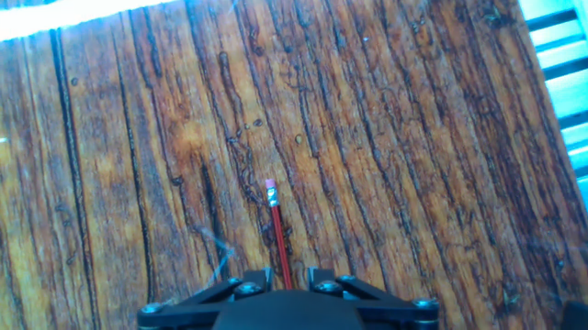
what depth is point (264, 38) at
Roughly 318 millimeters
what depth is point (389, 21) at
Roughly 321 millimeters
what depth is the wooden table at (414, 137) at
Roughly 314 millimeters
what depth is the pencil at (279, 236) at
Roughly 298 millimeters
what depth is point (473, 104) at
Roughly 317 millimeters
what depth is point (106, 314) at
Roughly 300 millimeters
